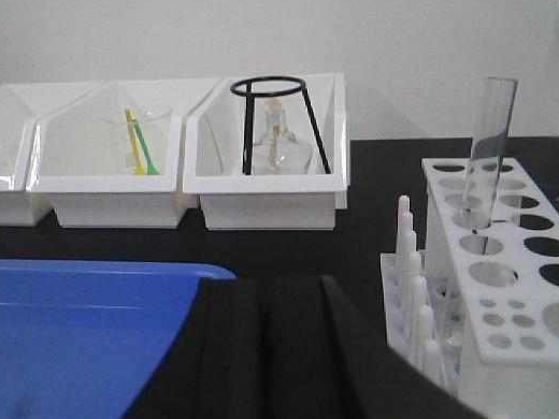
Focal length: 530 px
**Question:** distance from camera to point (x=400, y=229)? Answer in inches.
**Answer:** Roughly 15.4 in.

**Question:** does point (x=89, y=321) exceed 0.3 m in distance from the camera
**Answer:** yes

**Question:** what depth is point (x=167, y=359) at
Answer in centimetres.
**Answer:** It's 8.6 cm away.

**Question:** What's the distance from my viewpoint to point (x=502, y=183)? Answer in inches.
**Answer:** Roughly 14.4 in.

